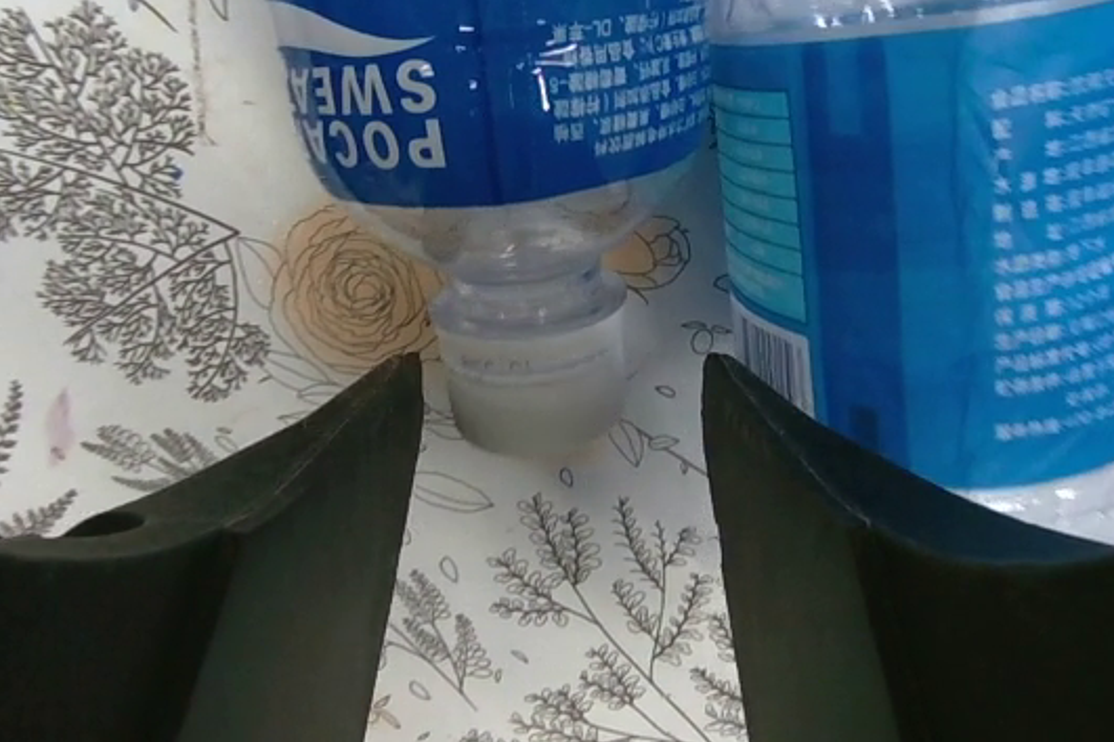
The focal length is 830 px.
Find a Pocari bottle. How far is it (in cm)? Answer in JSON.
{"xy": [506, 9], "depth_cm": 9.2}
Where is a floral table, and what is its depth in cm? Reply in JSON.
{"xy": [87, 158], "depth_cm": 16.3}
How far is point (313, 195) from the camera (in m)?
0.164
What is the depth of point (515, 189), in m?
0.099
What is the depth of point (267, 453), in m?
0.097
